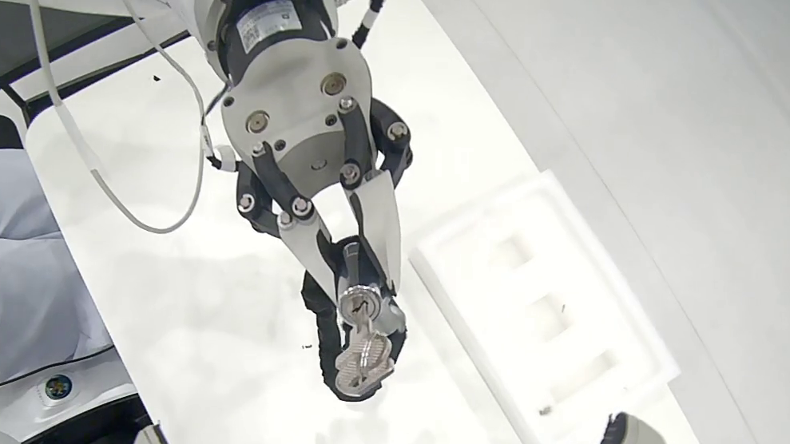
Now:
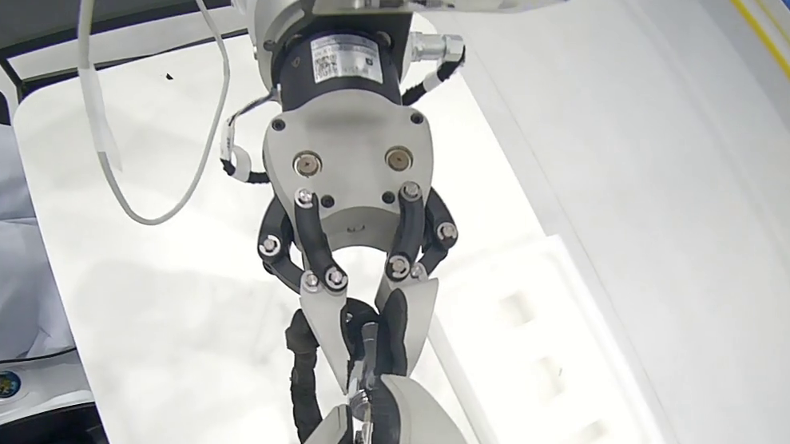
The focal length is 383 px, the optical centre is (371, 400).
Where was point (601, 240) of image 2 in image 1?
[617, 170]
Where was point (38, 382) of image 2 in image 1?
[87, 381]
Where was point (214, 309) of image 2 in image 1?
[227, 291]
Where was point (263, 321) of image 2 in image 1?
[277, 295]
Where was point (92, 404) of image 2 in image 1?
[136, 395]
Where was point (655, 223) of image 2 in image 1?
[675, 144]
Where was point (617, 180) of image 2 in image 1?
[630, 103]
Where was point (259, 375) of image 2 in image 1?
[274, 346]
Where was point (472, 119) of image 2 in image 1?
[452, 65]
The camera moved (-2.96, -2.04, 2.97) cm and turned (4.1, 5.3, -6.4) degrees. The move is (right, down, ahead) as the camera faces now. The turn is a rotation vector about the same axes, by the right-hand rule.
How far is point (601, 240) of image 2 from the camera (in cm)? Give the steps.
Same point in image 1: (617, 170)
Lens distortion: too large to triangulate
Estimated depth ≈ 126.3 cm
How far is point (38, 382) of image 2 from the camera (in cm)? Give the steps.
Same point in image 1: (87, 381)
Lens distortion: too large to triangulate
Estimated depth ≈ 62.2 cm
